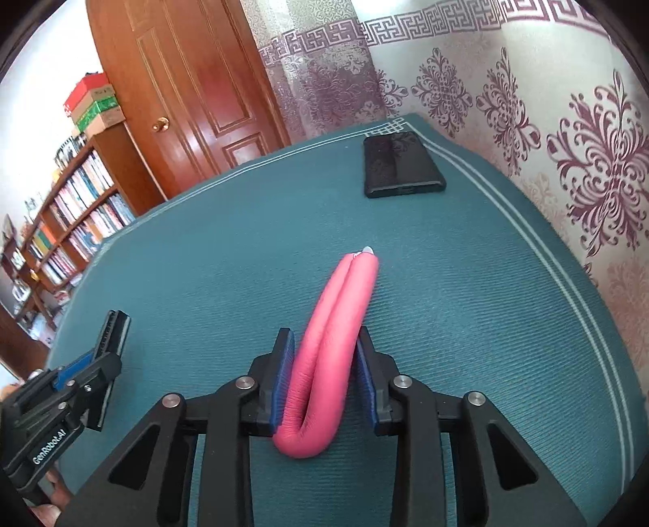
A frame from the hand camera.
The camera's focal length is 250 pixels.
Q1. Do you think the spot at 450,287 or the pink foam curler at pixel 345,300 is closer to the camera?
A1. the pink foam curler at pixel 345,300

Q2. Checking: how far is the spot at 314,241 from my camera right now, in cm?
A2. 20.2 cm

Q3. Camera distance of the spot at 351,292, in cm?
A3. 11.5 cm

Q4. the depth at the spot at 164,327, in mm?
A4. 188 mm

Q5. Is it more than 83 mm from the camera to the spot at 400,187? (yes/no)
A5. yes

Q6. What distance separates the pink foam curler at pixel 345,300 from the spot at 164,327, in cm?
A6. 17.2 cm

